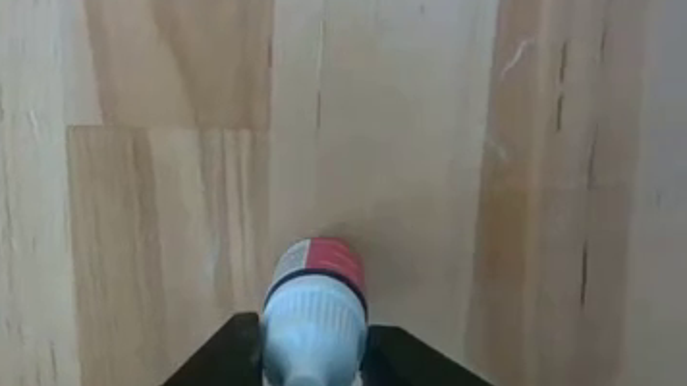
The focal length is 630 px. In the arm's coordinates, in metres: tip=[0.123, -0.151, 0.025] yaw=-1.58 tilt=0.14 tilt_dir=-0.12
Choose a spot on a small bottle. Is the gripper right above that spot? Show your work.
Small bottle: at (311, 323)
Where the gripper would land: (319, 345)
Error right in the picture: about -0.002 m
Error up in the picture: about 0.007 m
Picture right, in the arm's axes = (cos(yaw), sin(yaw)) = (cos(-1.58), sin(-1.58)) = (-0.009, -1.000)
Picture up, in the arm's axes = (-sin(yaw), cos(yaw)) = (1.000, -0.009)
Move = error right * picture right + error up * picture up = -0.002 * (-0.009, -1.000) + 0.007 * (1.000, -0.009) = (0.007, 0.002) m
Target = tip + move = (0.123, -0.151) + (0.007, 0.002) = (0.130, -0.149) m
Distance to move = sqrt(0.007^2 + 0.002^2) = 0.007 m
Lined up (within 0.02 m)? 0.007 < 0.02, so yes
